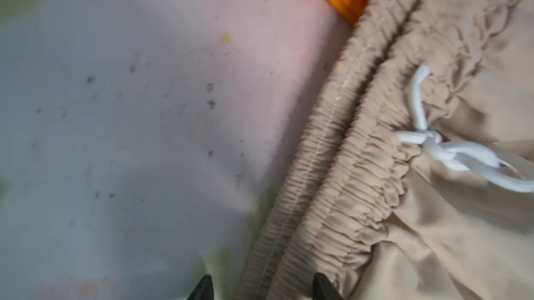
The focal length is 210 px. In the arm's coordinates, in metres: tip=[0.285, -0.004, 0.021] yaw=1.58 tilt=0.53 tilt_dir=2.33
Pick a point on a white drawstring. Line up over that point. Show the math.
White drawstring: at (472, 156)
Spot straight below the gripper: (255, 271)
Error right in the picture ≈ 0.101 m
Error up in the picture ≈ 0.050 m
Picture right, in the arm's axes = (cos(yaw), sin(yaw)) = (cos(1.58), sin(1.58)) = (-0.009, 1.000)
Picture up, in the arm's axes = (-sin(yaw), cos(yaw)) = (-1.000, -0.009)
Move = error right × picture right + error up × picture up = 0.101 × (-0.009, 1.000) + 0.050 × (-1.000, -0.009) = (-0.051, 0.101) m
Target = tip + move = (0.285, -0.004) + (-0.051, 0.101) = (0.234, 0.097) m
Length of the move = √((-0.051)² + 0.101²) = 0.113 m
Lined up before moving (within 0.02 m)? 0.113 ≥ 0.02, so no
